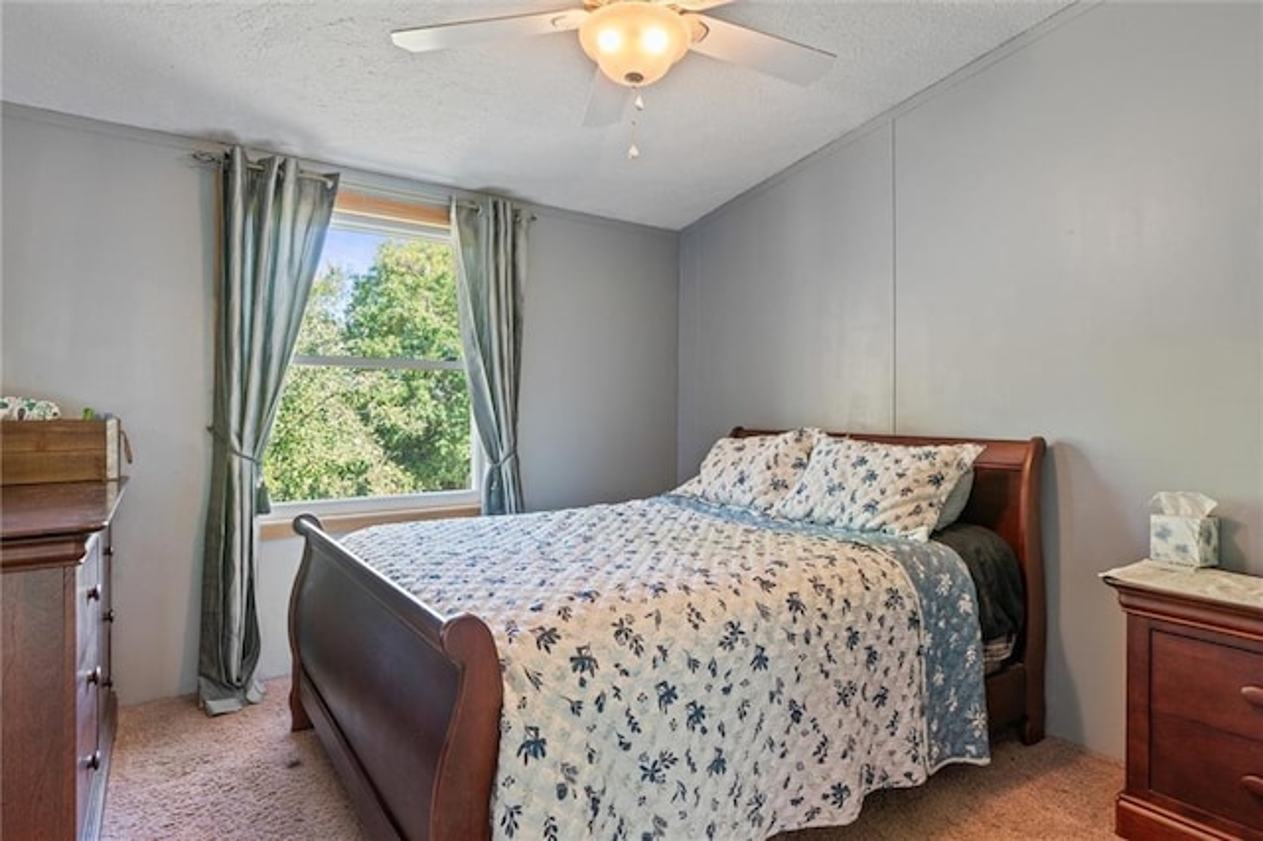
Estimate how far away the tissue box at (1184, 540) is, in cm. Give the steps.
Opposite edges: (1148, 540), (1219, 540)
Physical span ≈ 20.3 cm
Span in the image = 1219 − 1148 = 71 px
Focal length ≈ 660 px
Distance = focal length × physical span ÷ span in the image = 660 × 20.3 ÷ 71 = 188.7 cm
